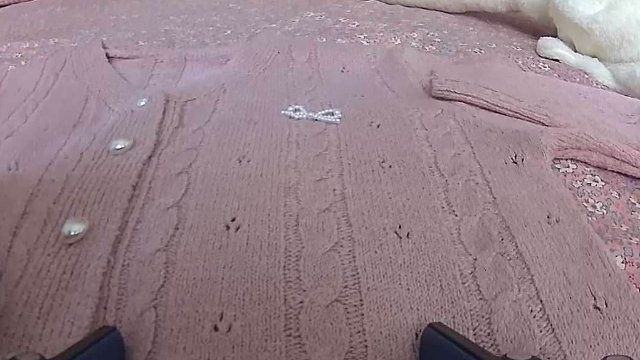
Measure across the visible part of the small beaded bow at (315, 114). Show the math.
Actual span ≈ 3.6 cm
Endpoints: (282, 111), (342, 117)
Span in the image = √((342 − 282)² + (117 − 111)²) = 60 px
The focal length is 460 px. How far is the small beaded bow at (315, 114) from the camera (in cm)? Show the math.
Distance from the camera = focal length × actual span / span in the image = 460 × 3.6 / 60 = 27.6 cm
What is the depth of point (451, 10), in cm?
55.0
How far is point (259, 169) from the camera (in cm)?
22.3
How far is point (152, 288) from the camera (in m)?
0.16
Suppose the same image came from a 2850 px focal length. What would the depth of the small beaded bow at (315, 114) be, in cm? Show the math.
Distance from the camera = focal length × actual span / span in the image = 2850 × 3.6 / 60 = 171.0 cm
